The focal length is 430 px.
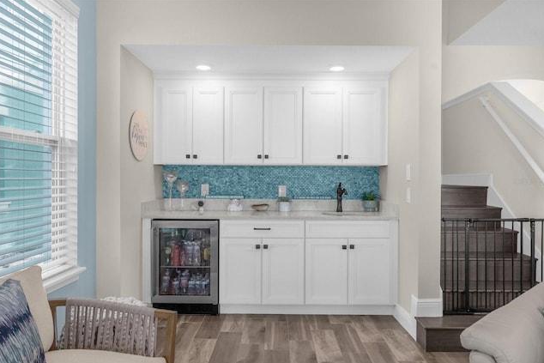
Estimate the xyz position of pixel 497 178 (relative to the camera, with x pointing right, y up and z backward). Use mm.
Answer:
(2466, 28, -4662)

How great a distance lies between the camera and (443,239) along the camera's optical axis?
4.07m

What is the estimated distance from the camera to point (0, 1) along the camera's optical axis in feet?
7.18

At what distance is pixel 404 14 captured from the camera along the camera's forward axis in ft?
11.2

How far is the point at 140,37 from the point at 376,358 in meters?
3.01

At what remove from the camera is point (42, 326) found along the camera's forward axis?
1770mm

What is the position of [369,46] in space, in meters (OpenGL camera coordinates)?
(0.77, 1.07, -3.38)

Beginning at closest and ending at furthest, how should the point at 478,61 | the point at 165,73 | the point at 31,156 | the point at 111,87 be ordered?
the point at 31,156
the point at 111,87
the point at 165,73
the point at 478,61

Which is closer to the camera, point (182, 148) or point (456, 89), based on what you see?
point (182, 148)

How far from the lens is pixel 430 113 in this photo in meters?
3.38

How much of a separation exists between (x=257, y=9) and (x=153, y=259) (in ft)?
7.74

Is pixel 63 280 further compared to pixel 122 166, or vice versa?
pixel 122 166

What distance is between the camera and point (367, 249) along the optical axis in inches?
152

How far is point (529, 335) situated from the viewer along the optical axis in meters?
1.59

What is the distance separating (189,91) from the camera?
422cm

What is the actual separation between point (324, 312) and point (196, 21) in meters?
2.78

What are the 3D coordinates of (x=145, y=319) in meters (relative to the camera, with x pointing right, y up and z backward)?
(-0.58, -0.63, -1.93)

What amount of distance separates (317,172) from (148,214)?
1762 mm

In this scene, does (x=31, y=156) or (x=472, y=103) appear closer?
(x=31, y=156)

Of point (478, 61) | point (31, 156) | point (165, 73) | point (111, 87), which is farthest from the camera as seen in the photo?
point (478, 61)

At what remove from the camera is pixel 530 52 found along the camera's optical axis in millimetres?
5014

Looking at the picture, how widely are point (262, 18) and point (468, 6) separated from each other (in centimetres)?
158

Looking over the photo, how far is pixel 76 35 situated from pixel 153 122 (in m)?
1.25
